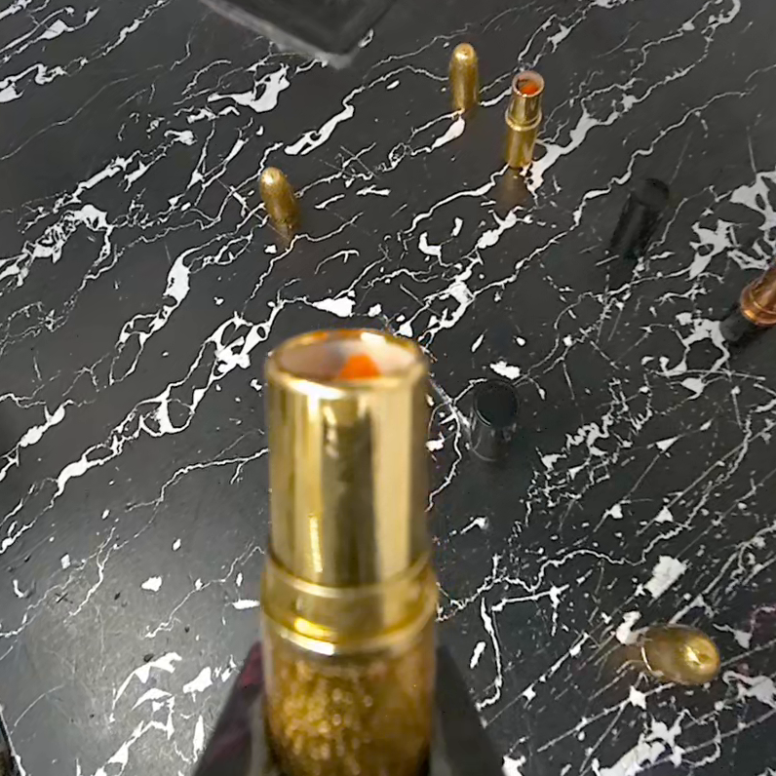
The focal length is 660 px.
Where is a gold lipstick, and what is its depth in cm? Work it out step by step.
Position in the image: (349, 583)
Opposite edges: (262, 603), (436, 603)
Apparent size = 436 - 262 = 174 px
Real size ~ 1.9 cm
Distance from the camera = focal length * real size / apparent size = 660 * 1.9 / 174 = 7.2 cm
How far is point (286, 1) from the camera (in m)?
0.105
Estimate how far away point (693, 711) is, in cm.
27.6
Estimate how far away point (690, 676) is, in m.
0.227
